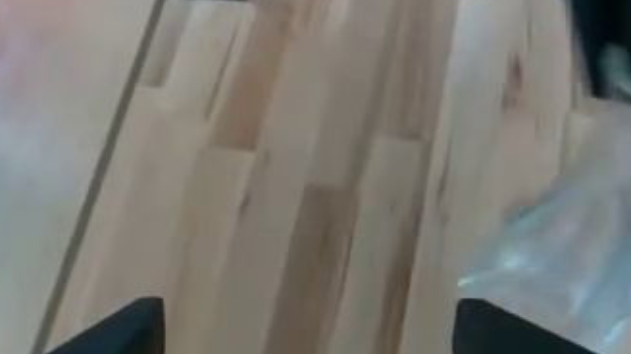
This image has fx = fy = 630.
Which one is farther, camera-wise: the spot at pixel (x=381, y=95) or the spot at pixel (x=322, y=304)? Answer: the spot at pixel (x=381, y=95)
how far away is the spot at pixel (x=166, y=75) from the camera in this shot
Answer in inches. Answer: 20.6 inches
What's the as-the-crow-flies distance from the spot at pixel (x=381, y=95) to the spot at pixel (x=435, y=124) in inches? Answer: 1.9 inches
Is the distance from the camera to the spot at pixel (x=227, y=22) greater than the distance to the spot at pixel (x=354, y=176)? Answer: yep
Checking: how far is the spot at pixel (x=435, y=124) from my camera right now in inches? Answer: 19.2 inches
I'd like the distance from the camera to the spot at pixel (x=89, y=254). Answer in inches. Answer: 17.9 inches
